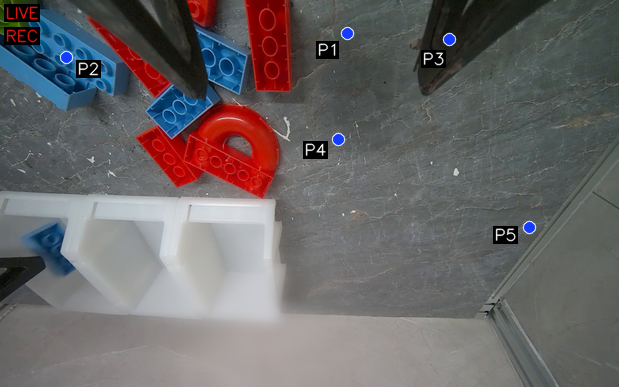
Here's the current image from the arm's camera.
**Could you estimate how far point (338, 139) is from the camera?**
9.6 inches

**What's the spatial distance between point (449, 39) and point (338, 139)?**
6.5 inches

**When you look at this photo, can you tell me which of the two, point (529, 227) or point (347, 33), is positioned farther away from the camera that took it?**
point (529, 227)

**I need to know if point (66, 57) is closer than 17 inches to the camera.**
yes

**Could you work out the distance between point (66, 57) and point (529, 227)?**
21.9 inches

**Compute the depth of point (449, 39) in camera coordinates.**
3.1 inches

